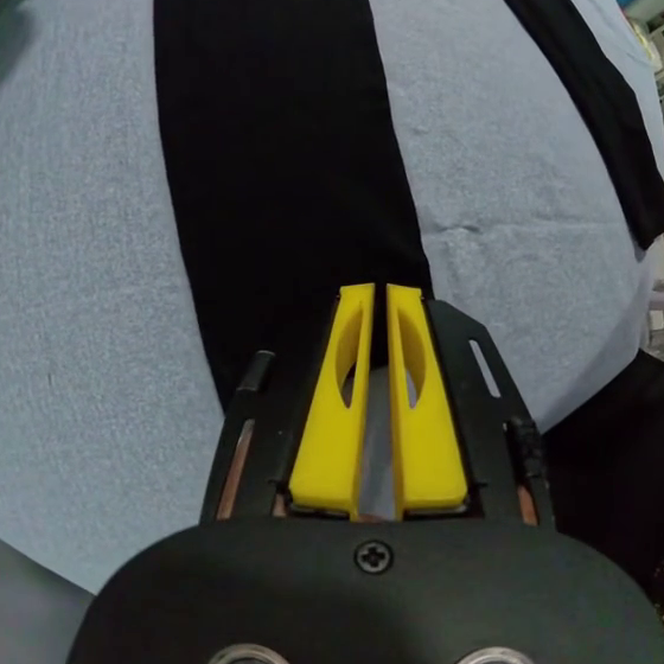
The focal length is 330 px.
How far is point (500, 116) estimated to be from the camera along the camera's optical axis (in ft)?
0.844

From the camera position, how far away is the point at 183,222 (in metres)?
0.206

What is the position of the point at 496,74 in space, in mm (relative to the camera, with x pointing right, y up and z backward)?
(167, 270, -255)

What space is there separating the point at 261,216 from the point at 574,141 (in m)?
0.364

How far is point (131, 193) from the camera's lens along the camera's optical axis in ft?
0.646

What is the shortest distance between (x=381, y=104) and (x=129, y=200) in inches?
8.22

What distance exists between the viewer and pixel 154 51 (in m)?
0.192

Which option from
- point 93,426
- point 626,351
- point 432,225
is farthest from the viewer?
point 626,351

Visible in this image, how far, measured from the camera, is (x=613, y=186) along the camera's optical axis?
29.6 cm

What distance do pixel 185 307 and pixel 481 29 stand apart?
417 millimetres

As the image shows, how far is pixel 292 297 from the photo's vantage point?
0.222 meters

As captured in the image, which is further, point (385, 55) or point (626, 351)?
point (626, 351)

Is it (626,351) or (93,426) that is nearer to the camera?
(93,426)

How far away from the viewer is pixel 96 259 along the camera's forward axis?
0.194 m

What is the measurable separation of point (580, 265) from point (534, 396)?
0.150 m

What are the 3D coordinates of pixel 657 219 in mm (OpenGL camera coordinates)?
(450, 145, -302)

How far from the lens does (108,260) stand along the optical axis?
19.6 centimetres

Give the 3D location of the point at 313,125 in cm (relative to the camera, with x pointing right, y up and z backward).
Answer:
(-1.7, 15.5, -22.3)

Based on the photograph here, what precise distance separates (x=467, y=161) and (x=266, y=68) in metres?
0.190

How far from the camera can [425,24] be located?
0.780ft

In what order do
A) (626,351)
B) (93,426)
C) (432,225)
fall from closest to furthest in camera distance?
(93,426) < (432,225) < (626,351)

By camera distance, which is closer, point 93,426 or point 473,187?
point 93,426

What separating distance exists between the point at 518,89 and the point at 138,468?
19.24 inches
